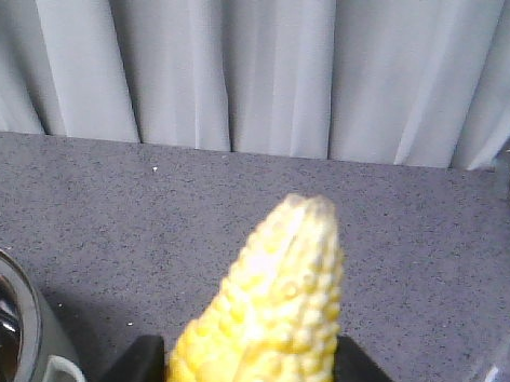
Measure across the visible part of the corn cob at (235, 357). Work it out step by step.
Actual size ~ 3.2 cm
Edge pixels: (174, 350), (330, 369)
Apparent size = sqrt((330 - 174)**2 + (369 - 350)**2) = 157 px
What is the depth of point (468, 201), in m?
0.65
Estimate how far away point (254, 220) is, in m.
0.63
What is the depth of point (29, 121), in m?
0.72
